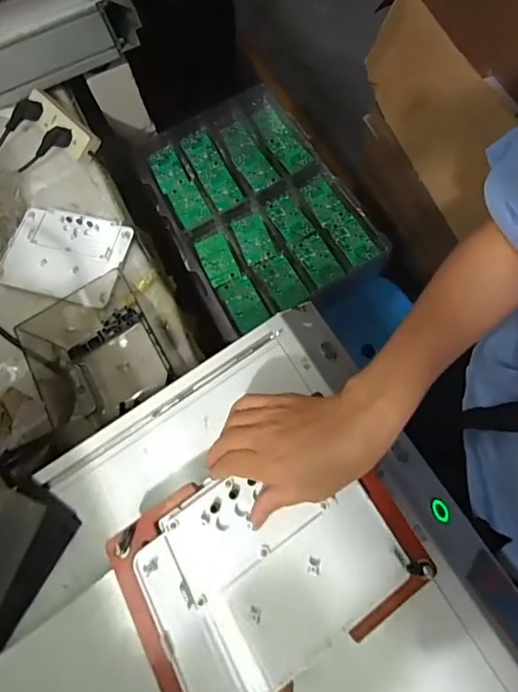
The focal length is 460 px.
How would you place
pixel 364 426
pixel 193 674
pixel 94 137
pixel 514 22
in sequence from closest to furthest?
1. pixel 364 426
2. pixel 193 674
3. pixel 94 137
4. pixel 514 22

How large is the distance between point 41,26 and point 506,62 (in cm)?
101.5

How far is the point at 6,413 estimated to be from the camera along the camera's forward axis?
66.2 centimetres

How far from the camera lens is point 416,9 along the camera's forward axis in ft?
2.299

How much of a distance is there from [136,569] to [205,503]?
70 mm

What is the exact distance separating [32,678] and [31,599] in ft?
0.182

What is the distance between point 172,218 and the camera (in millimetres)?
901

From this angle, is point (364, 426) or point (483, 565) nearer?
point (364, 426)

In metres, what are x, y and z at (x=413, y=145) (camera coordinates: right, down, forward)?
(0.274, -0.359, 0.749)

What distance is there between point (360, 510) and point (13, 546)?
32.5 centimetres

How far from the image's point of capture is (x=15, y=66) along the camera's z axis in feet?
2.257

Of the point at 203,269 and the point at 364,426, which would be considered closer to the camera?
the point at 364,426

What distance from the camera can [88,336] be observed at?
0.680m

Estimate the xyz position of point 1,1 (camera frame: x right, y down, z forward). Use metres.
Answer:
(-0.426, -0.559, 0.623)

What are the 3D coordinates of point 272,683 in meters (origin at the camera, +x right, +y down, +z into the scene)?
(0.010, 0.225, 0.427)

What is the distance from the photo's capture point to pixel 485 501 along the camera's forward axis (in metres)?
0.561

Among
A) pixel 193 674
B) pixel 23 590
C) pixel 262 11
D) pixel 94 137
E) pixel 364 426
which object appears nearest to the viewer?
pixel 364 426

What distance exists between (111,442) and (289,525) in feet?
0.661

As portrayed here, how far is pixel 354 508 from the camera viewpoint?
440 mm

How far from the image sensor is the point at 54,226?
2.336 feet

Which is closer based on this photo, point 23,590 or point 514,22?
point 23,590

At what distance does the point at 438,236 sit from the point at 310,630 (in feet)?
2.627

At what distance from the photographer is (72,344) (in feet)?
2.230
